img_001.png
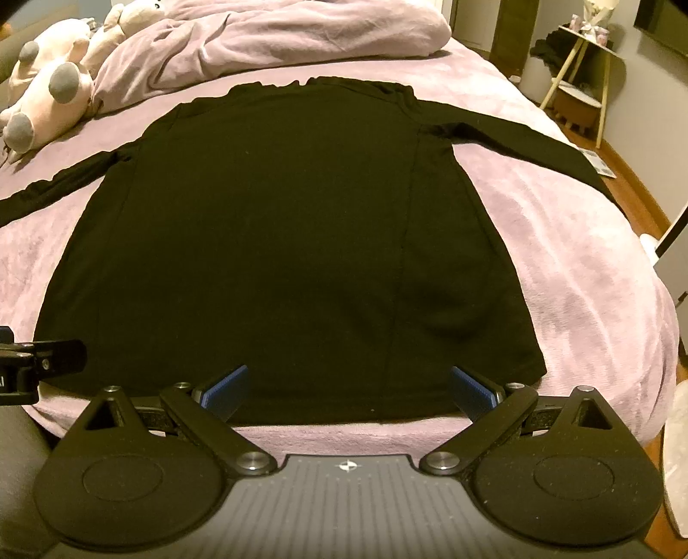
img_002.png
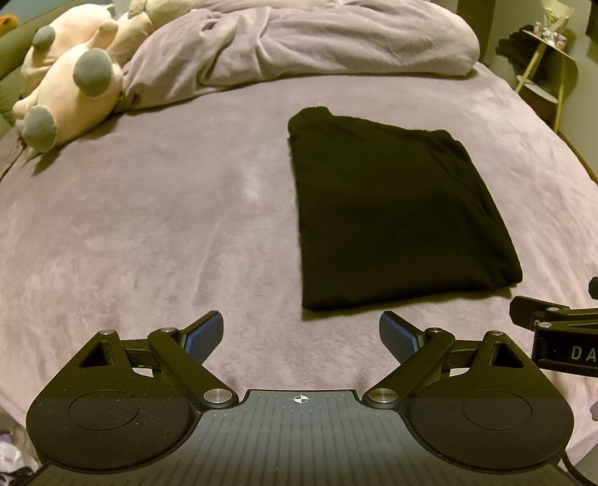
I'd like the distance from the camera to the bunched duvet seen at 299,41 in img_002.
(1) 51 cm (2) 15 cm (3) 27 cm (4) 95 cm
(1) 51 cm
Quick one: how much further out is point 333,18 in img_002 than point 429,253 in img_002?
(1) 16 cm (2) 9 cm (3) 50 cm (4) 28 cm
(4) 28 cm
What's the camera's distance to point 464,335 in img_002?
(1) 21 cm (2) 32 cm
(1) 21 cm
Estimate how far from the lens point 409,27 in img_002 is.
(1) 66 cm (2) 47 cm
(2) 47 cm
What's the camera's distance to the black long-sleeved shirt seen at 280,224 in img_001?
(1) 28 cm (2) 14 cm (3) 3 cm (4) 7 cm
(1) 28 cm
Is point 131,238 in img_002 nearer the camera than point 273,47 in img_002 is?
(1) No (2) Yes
(2) Yes
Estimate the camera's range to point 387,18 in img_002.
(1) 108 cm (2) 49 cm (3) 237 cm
(2) 49 cm
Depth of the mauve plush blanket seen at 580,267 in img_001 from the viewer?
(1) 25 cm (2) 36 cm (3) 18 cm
(1) 25 cm
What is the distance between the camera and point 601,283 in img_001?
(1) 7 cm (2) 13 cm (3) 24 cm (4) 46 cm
(3) 24 cm
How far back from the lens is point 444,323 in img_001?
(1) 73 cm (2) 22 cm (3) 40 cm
(2) 22 cm
